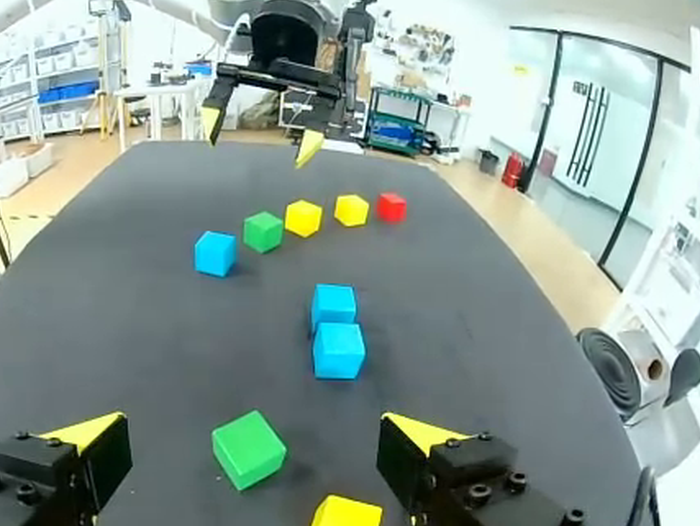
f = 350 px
please estimate depth for the point at (x=507, y=126) about 14.9 ft
Please determine how far apart the point at (x=61, y=251) and the point at (x=150, y=17) are. about 14.5 ft
Check: the point at (x=61, y=251) nearer than 0.5 ft to camera? Write 1 for yes and 0 for no. 0
So how far away from us is the point at (x=23, y=307) in this picture? about 0.7 ft
Distance between the point at (x=76, y=190) and the point at (x=389, y=102) please about 12.1 ft
Which is closest to the camera between the point at (x=150, y=17) and the point at (x=117, y=479)? the point at (x=117, y=479)
How far are the point at (x=23, y=307) and the point at (x=507, y=126) from each other? about 18.1 ft
